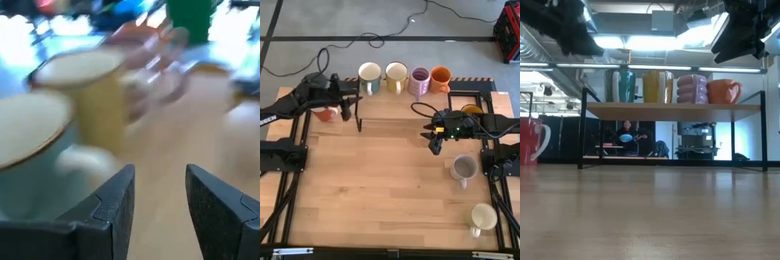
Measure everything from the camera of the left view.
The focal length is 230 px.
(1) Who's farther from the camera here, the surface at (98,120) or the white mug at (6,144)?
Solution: The surface at (98,120) is more distant.
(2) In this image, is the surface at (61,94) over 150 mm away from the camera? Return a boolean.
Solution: True
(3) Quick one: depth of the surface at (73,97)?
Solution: 244 mm.
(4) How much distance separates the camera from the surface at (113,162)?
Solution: Looks like 307 mm.
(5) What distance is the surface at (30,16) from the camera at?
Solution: The depth is 2266 mm.
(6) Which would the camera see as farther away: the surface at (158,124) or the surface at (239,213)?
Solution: The surface at (158,124) is deeper.
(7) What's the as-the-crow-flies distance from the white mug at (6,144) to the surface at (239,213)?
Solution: The distance is about 162 mm.
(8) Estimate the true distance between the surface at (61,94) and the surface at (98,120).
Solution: Looks like 50 mm.
